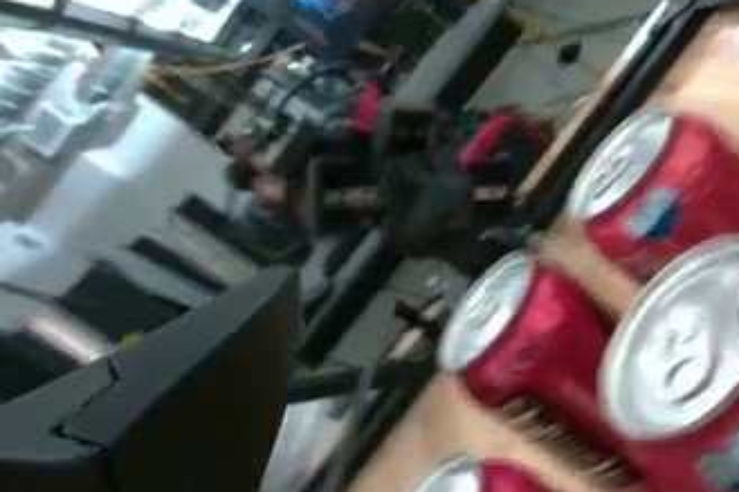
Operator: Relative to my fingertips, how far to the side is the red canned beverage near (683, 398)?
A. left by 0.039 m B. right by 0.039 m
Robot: B
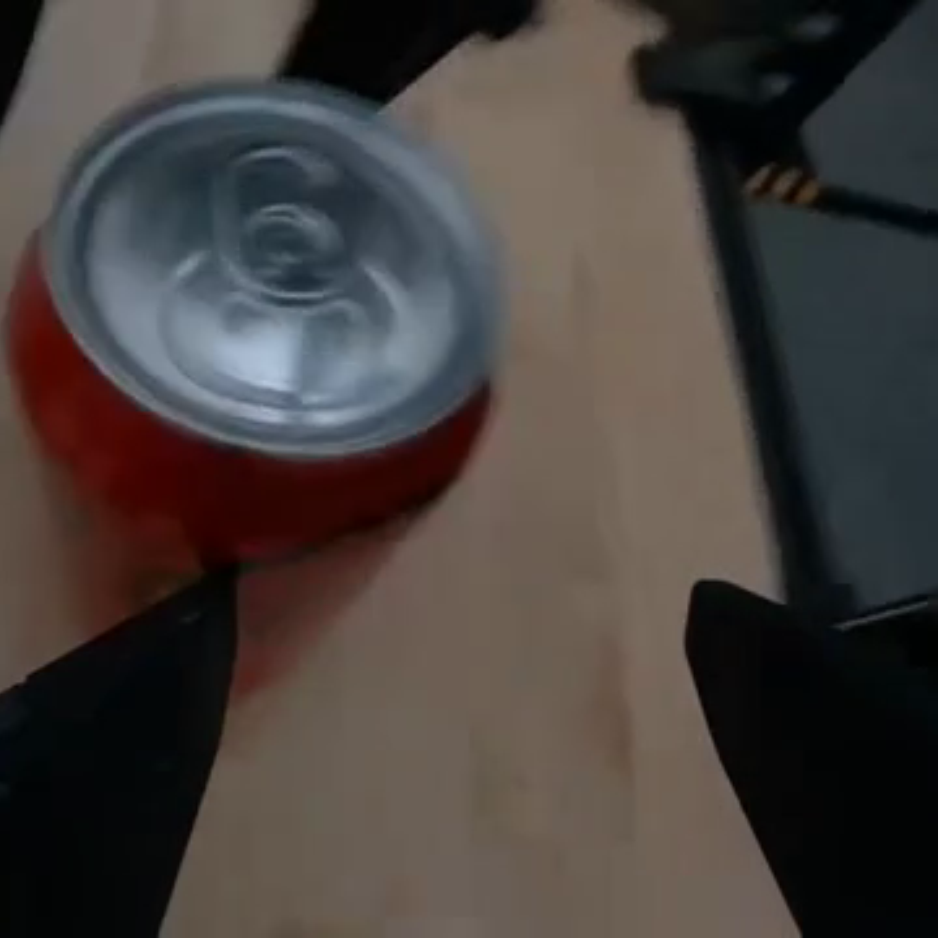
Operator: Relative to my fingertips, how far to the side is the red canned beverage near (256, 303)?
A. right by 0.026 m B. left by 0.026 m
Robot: B
